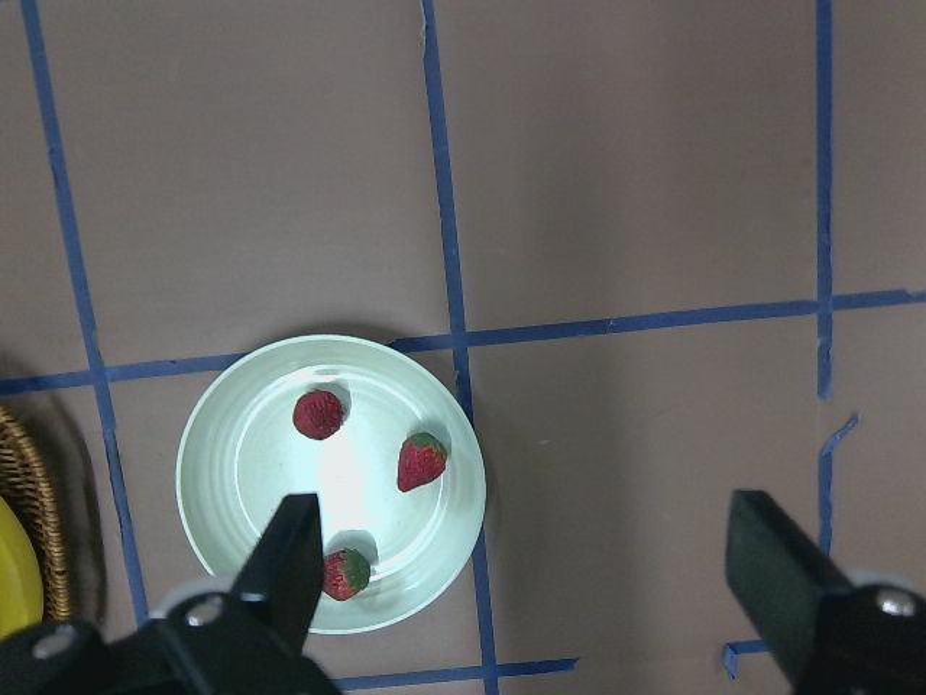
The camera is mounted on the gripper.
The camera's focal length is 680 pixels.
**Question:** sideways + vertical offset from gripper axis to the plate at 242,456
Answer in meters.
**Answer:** Aligning the claw with the plate at 242,456 in the end effector's frame takes 0.170 m left and 0.092 m down.

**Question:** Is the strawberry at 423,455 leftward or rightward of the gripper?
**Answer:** From what I can see, left.

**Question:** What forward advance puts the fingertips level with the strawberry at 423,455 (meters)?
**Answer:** Still 0.247 m.

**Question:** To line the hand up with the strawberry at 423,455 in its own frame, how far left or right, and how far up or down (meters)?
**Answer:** It's 0.049 m left and 0.082 m down in the gripper's frame.

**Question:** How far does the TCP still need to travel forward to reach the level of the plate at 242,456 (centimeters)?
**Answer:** Something like 26.8 cm.

